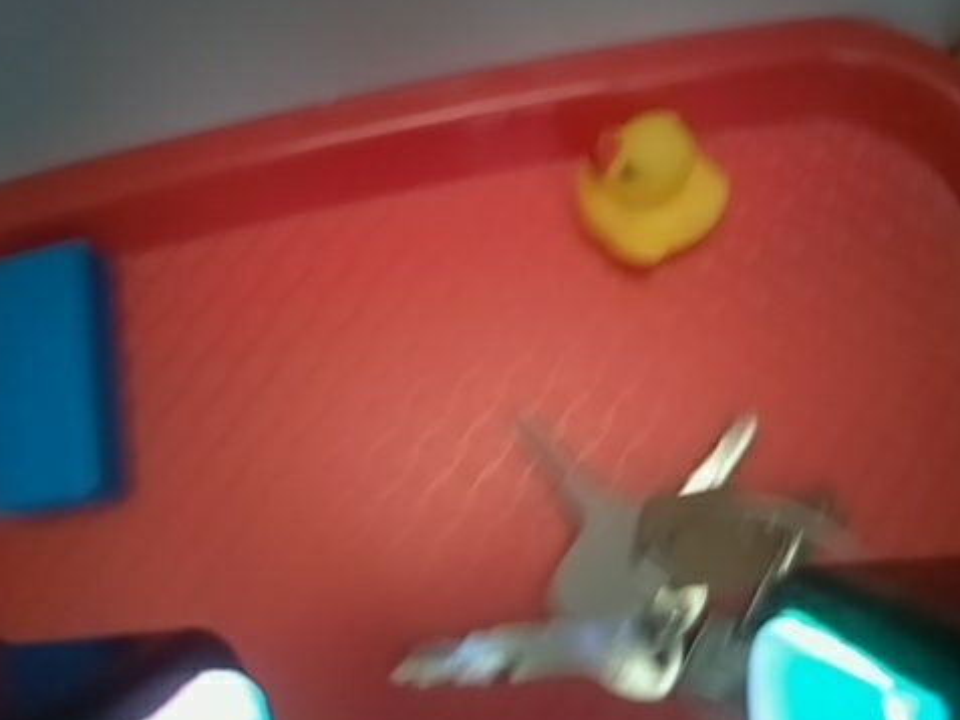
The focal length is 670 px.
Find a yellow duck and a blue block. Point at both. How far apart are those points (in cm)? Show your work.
Yellow duck: pixel (653, 196), depth ≈ 14.8 cm
Blue block: pixel (49, 350), depth ≈ 14.8 cm
Difference in the image plane ≈ 14.3 cm
Depth difference = 14.8 - 14.8 = 0.0 cm
Distance = √(difference in the image plane² + depth difference²) = √(14.3² + 0.0²) = 14.3 cm
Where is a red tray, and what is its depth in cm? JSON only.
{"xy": [361, 280], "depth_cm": 16.0}
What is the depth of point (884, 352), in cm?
15.8
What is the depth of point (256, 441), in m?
0.16
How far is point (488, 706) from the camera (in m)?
0.15
